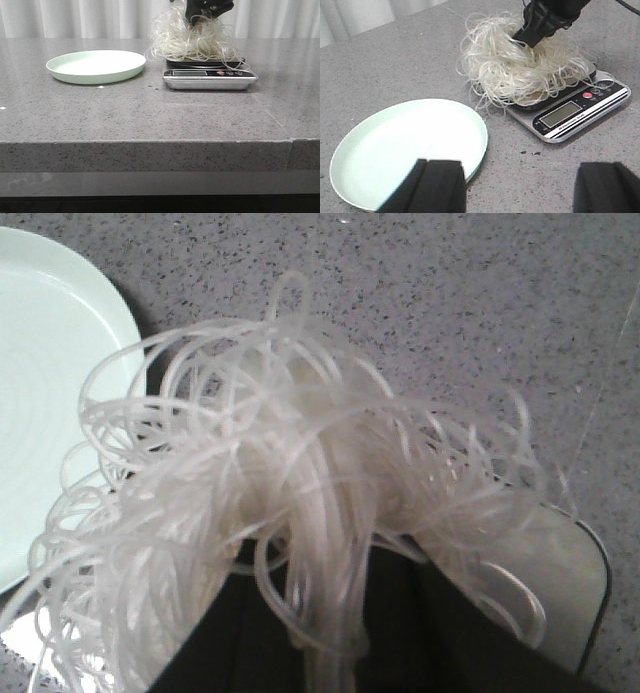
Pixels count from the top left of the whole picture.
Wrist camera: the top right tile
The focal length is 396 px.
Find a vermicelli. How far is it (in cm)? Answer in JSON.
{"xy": [522, 69], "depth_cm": 50.3}
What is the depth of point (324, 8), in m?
0.74
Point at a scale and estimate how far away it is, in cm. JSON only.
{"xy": [575, 110], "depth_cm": 49.6}
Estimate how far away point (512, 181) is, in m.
0.44
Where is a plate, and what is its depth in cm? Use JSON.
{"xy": [399, 149], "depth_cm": 49.3}
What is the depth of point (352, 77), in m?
0.65
